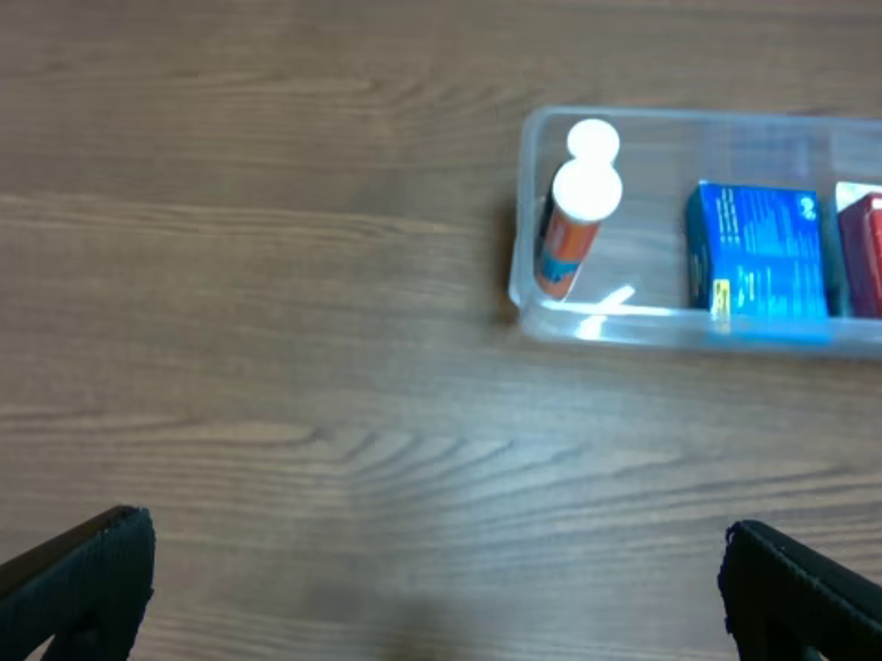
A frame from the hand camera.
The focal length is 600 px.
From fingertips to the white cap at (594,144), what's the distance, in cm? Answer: I'd put it at 29 centimeters.
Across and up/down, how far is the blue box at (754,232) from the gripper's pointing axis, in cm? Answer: You'd move 22 centimeters to the right and 4 centimeters down.
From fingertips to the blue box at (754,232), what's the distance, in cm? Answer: I'd put it at 39 centimeters.
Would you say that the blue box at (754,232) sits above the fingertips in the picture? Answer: Yes.
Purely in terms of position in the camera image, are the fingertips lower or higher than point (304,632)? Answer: The fingertips are higher in the camera image.
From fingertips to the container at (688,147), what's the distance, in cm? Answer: I'd put it at 37 centimeters.
